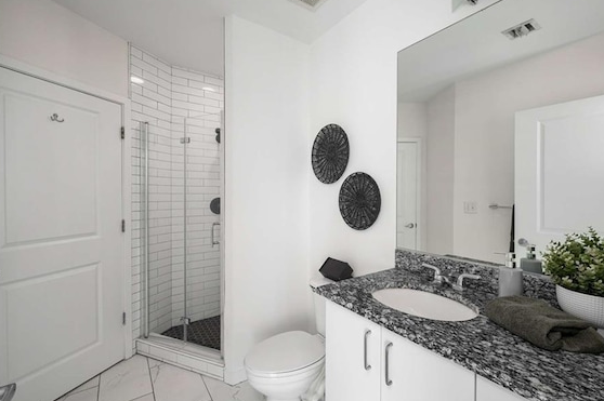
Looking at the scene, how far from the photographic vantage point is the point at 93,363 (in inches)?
81.3

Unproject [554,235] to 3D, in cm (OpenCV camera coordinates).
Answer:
(98, 13, 109)

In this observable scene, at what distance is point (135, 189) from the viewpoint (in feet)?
7.91

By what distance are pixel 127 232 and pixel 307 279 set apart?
1501 millimetres

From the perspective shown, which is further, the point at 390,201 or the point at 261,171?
the point at 261,171

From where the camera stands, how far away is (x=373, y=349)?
108cm

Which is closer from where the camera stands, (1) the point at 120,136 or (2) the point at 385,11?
(2) the point at 385,11

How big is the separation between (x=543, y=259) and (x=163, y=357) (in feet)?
8.26

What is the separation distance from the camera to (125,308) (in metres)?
2.31

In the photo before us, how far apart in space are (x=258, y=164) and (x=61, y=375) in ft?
6.08

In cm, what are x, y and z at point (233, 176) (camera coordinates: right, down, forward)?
(-47, -17, 198)

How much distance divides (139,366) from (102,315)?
48cm

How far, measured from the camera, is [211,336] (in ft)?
8.10

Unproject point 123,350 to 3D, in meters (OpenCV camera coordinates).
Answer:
(-1.39, 1.18, 2.28)

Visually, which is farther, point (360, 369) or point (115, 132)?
point (115, 132)

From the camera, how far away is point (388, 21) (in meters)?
1.69

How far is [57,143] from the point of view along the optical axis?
1.86 metres

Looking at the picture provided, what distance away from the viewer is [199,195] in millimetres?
2518

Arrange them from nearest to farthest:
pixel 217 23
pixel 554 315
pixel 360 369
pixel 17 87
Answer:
pixel 554 315
pixel 360 369
pixel 17 87
pixel 217 23

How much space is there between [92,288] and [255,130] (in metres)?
1.62

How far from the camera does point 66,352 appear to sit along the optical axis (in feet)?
6.27

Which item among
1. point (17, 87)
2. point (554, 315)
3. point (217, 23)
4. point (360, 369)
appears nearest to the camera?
point (554, 315)

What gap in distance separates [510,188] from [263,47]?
183cm
